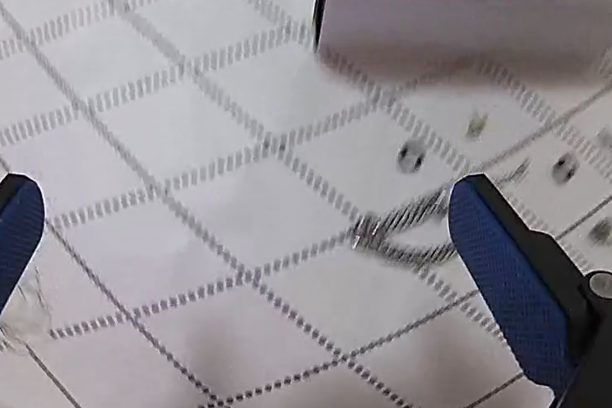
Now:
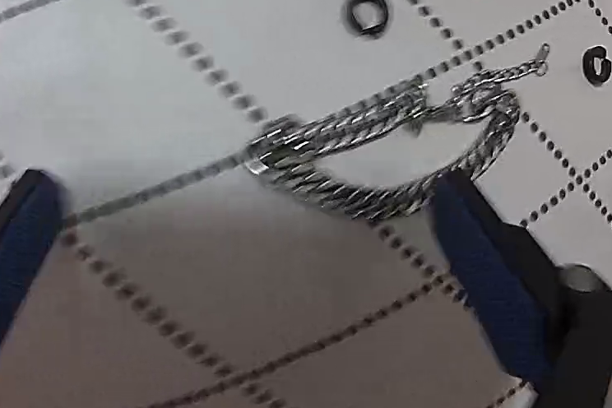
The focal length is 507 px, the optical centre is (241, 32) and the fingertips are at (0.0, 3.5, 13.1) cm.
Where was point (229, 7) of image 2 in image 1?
[334, 159]
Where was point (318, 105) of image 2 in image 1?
[385, 207]
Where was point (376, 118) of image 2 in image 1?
[417, 213]
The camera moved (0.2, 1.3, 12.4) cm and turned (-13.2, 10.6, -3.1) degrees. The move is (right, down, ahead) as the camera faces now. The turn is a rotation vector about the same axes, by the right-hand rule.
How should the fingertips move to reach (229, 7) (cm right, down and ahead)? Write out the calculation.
Match in image 1: (334, 159)
Lens distortion: too large to triangulate
Estimated depth: about 13.8 cm
Right of the camera = (x - centre x) * depth / focal length = (229 - 241) * 13.8 / 507 = -0.3 cm
Down from the camera = (y - centre y) * depth / focal length = (7 - 32) * 13.8 / 507 = -0.7 cm
From the fingertips = (right, down, depth) - fingertips = (-0.3, -0.7, 13.8) - (0.0, 3.5, 13.1) = (-0.3, -4.2, 0.7) cm
If I closed now, would that point be between the fingertips? no
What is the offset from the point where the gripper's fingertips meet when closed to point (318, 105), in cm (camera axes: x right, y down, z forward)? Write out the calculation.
Match in image 1: (385, 207)
Lens distortion: too large to triangulate
Estimated depth: about 13.5 cm
Right of the camera = (x - centre x) * depth / focal length = (318 - 241) * 13.5 / 507 = 2.1 cm
Down from the camera = (y - centre y) * depth / focal length = (105 - 32) * 13.5 / 507 = 1.9 cm
From the fingertips = (right, down, depth) - fingertips = (2.1, 1.9, 13.5) - (0.0, 3.5, 13.1) = (2.1, -1.6, 0.4) cm
If I closed now, would that point be between the fingertips? maybe
